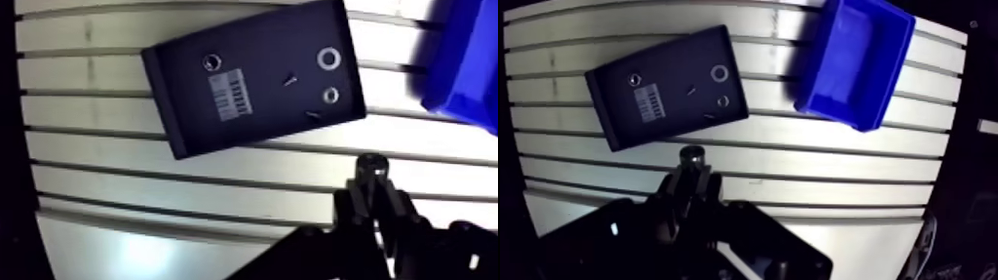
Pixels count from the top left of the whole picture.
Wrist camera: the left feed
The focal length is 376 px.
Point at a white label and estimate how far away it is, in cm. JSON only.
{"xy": [231, 94], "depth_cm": 38.8}
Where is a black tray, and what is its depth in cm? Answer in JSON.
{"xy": [272, 120], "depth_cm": 39.9}
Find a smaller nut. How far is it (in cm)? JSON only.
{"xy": [330, 95], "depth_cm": 38.9}
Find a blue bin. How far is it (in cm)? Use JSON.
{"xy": [456, 43], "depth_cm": 32.7}
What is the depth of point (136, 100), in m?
0.396
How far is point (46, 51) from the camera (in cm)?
37.5
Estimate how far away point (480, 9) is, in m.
0.290
